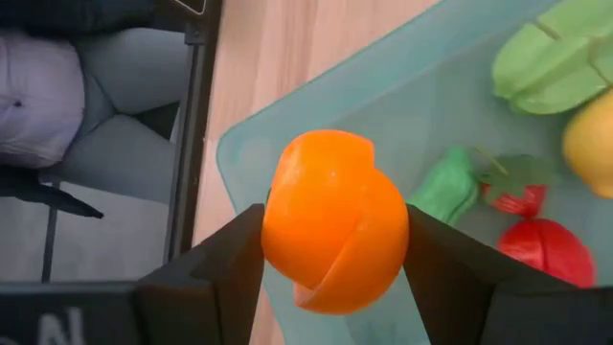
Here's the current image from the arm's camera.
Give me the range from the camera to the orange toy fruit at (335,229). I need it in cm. 8cm
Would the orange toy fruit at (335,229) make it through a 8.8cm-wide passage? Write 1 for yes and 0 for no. 1
